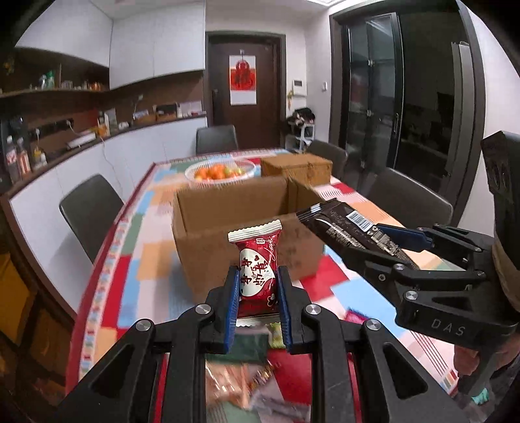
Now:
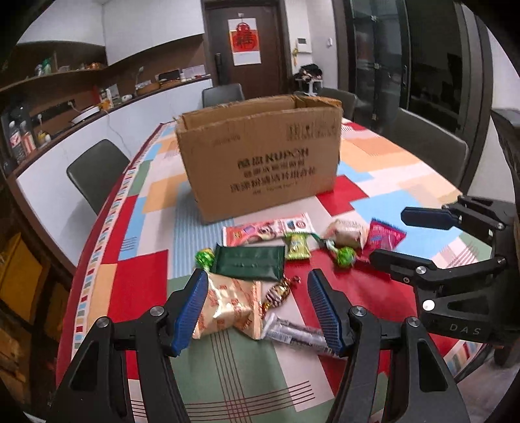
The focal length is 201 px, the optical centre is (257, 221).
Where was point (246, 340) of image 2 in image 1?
[238, 410]
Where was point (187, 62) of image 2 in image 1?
[185, 97]
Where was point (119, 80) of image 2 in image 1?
[118, 104]
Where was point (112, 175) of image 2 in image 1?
[103, 215]
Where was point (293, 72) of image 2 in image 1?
[287, 115]
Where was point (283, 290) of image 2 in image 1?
[267, 375]
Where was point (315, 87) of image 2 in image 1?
[307, 132]
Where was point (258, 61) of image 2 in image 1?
[254, 102]
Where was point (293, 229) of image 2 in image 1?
hidden
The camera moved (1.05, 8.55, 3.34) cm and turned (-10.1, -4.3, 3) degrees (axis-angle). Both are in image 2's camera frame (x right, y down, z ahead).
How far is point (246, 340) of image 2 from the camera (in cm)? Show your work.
Same point in image 1: (238, 410)
Lens distortion: too large to triangulate
Depth by eye ≈ 17.6 cm
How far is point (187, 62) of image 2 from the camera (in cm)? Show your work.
Same point in image 1: (185, 97)
Lens distortion: too large to triangulate
Depth by eye ≈ 155.7 cm
